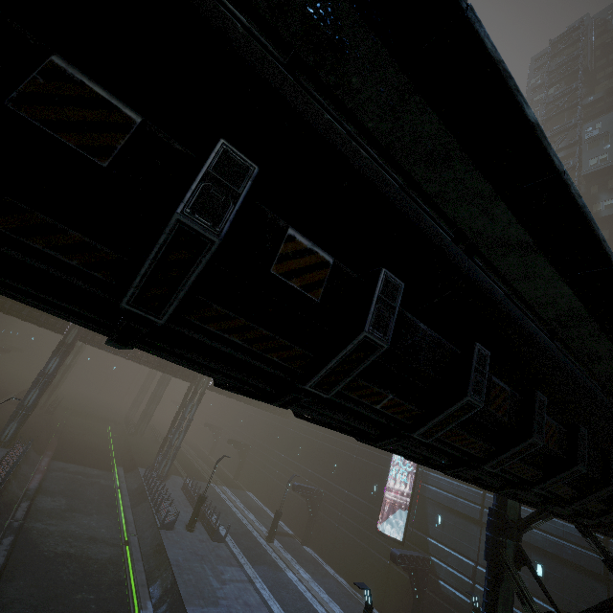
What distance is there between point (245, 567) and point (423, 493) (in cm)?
1389

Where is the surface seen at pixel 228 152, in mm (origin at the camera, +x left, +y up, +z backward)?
(420, 827, -1649)

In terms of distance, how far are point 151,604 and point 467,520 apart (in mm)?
19276

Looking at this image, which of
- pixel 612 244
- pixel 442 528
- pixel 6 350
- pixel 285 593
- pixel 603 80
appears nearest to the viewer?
pixel 285 593

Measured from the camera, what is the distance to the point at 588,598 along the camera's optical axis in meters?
15.2

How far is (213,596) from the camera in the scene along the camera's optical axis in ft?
56.1

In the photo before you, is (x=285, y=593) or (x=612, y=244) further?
(x=612, y=244)

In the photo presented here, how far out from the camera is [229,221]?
1.61 meters

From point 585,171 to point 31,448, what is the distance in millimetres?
67536

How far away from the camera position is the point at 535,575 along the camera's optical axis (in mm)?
8133

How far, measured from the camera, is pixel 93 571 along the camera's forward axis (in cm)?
1730

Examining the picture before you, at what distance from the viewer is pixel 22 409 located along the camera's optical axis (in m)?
26.8

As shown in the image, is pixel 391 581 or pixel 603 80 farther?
pixel 603 80

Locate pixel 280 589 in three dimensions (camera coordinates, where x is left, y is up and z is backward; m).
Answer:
(1.74, -18.70, -20.25)

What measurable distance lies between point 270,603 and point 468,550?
12858 mm

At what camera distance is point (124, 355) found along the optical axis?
3169 cm

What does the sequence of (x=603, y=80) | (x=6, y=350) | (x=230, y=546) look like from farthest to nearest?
(x=6, y=350) > (x=603, y=80) > (x=230, y=546)

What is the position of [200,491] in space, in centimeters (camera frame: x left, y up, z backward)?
(1158, -2028, -3353)

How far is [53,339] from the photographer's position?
73500 mm

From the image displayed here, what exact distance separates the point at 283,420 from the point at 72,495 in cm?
2347

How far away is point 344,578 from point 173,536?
564 inches

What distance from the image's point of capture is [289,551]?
87.9 ft

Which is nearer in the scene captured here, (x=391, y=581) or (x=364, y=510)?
(x=391, y=581)
